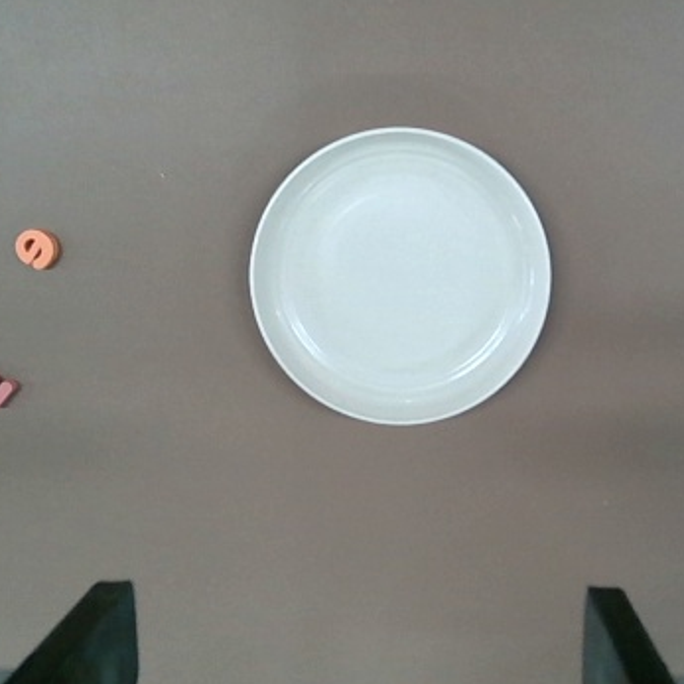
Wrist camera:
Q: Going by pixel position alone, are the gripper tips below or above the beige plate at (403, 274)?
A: Below
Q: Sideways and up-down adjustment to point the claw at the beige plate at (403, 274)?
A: Right 5 mm, up 53 mm
